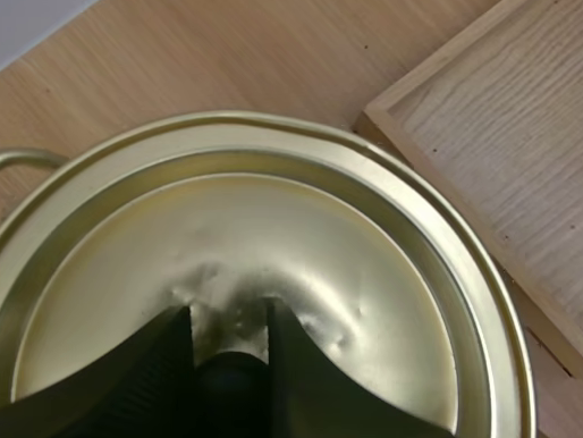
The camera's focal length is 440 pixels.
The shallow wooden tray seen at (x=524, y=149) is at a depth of 22.2 cm.
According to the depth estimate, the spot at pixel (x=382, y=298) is 14.3 cm from the camera.
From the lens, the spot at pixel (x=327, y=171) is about 14.3 cm away.
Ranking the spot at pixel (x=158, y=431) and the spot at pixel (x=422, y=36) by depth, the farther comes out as the spot at pixel (x=422, y=36).
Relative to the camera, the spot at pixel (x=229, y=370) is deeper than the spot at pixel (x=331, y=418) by 5.0 cm.
